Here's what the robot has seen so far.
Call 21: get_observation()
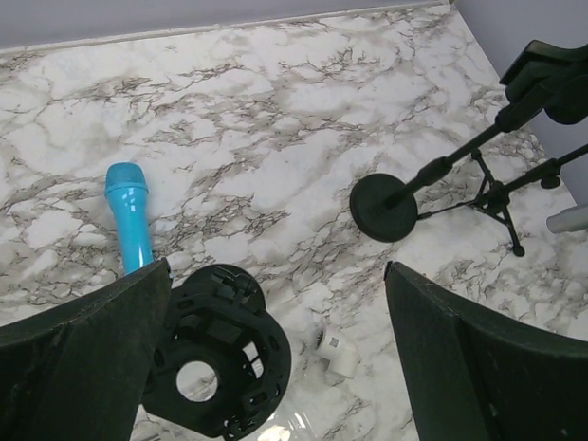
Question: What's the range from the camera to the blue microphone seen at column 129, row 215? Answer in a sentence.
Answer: Relative to the camera, the blue microphone seen at column 129, row 215 sits at a depth of 423 millimetres.

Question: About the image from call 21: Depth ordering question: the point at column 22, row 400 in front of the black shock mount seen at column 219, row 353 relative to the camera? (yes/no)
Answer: Yes.

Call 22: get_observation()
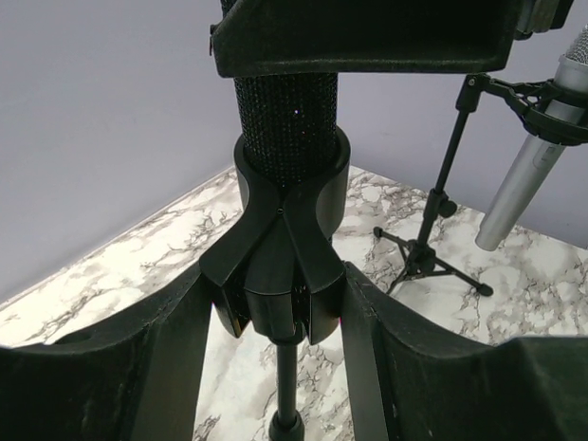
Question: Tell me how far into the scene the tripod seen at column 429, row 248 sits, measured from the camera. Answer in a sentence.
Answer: The distance between the camera and the tripod seen at column 429, row 248 comes out to 496 millimetres.

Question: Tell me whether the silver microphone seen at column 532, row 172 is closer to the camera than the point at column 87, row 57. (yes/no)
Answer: Yes.

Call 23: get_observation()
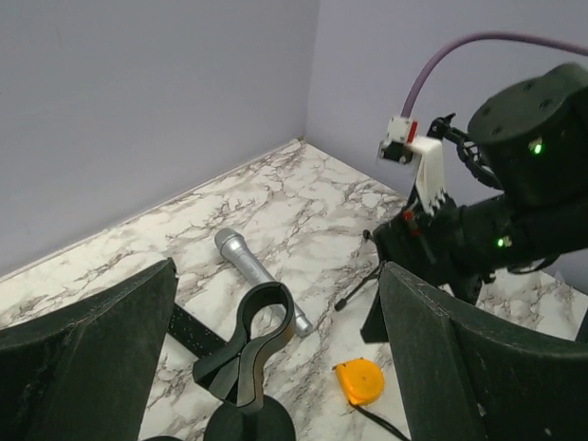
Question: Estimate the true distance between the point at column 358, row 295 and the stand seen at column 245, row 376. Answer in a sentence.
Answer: The estimated distance from the stand seen at column 245, row 376 to the point at column 358, row 295 is 378 millimetres.

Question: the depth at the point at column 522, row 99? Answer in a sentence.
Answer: In camera coordinates, the point at column 522, row 99 has a depth of 228 millimetres.

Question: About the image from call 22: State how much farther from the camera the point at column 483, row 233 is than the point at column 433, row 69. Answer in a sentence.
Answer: Taking the point at column 433, row 69 as the reference, the point at column 483, row 233 is farther away by 316 millimetres.

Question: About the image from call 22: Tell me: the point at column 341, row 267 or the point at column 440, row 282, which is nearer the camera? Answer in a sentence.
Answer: Of the point at column 341, row 267 and the point at column 440, row 282, nearest the camera position is the point at column 341, row 267.

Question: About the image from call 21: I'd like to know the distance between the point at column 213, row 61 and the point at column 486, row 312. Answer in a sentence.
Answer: Between the point at column 213, row 61 and the point at column 486, row 312, the distance is 577 millimetres.

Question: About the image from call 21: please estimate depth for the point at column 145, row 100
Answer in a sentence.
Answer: The distance from the camera to the point at column 145, row 100 is 519 millimetres.

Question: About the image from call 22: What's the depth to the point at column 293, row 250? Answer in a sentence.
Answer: The camera sees the point at column 293, row 250 at a depth of 128 millimetres.

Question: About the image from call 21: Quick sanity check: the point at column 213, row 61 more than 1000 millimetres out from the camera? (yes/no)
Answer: No.

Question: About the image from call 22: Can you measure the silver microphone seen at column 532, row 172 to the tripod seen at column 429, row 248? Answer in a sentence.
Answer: Measured in 3D, the distance from the silver microphone seen at column 532, row 172 to the tripod seen at column 429, row 248 is 169 millimetres.

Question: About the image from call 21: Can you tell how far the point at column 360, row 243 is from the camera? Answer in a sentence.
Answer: The distance from the camera to the point at column 360, row 243 is 541 millimetres.

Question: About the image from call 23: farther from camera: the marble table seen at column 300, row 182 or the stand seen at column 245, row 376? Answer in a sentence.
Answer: Looking at the marble table seen at column 300, row 182 and the stand seen at column 245, row 376, the one further back is the marble table.

